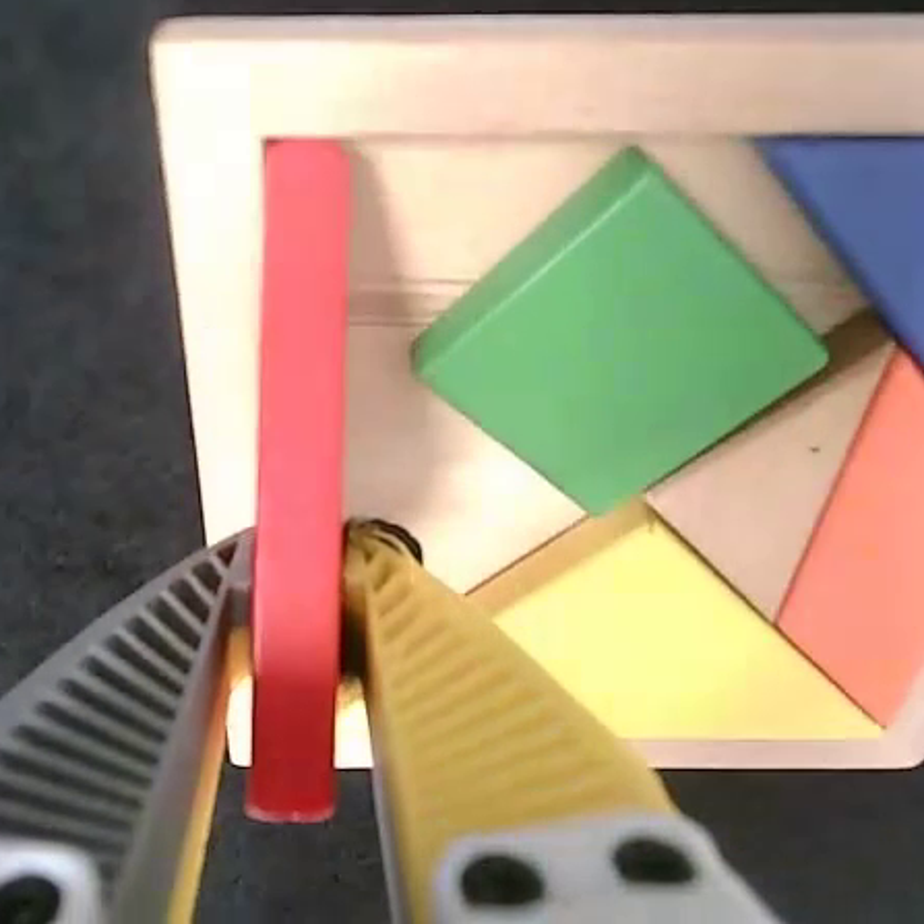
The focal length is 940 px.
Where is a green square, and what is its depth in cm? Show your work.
Pixel: (623, 340)
Edges: (513, 450), (731, 247)
Apparent size = sqrt((731 - 513)^2 + (450 - 247)^2) = 298 px
Physical size: about 3.4 cm
Depth = focal length * physical size / apparent size = 940 * 3.4 / 298 = 10.7 cm
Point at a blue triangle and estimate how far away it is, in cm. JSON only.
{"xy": [912, 211], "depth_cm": 9.8}
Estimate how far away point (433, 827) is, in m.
0.079
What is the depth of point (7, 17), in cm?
10.0
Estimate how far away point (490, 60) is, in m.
0.092
